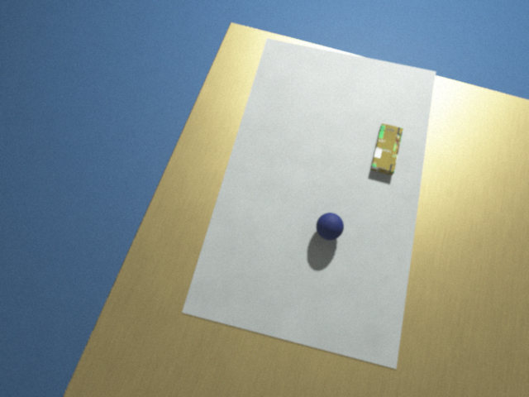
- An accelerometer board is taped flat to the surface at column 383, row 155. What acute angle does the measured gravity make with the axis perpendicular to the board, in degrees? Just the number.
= 0
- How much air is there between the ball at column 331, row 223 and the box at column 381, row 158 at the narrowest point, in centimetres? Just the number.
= 10
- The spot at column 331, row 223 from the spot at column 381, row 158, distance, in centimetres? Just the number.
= 15
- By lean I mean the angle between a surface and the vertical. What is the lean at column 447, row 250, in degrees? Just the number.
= 90
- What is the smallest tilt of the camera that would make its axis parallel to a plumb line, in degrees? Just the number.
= 20
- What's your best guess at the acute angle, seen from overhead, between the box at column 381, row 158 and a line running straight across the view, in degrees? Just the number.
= 74
